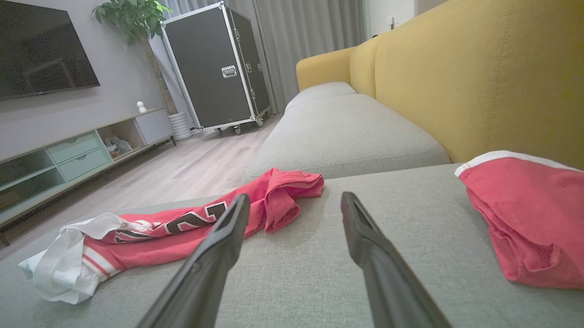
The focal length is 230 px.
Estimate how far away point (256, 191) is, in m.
0.325
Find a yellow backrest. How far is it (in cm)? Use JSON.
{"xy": [479, 75], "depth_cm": 44.7}
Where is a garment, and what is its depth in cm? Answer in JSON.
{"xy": [524, 188], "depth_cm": 20.9}
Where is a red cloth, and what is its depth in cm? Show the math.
Pixel: (114, 253)
Edges: (84, 258), (323, 185)
Size in pixels = sqrt((323 - 84)^2 + (258 - 185)^2) = 250 px
True size ≈ 33.3 cm
Depth = focal length * true size / size in pixels = 230 * 33.3 / 250 = 30.6 cm
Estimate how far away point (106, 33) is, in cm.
245.0
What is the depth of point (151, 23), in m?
2.629
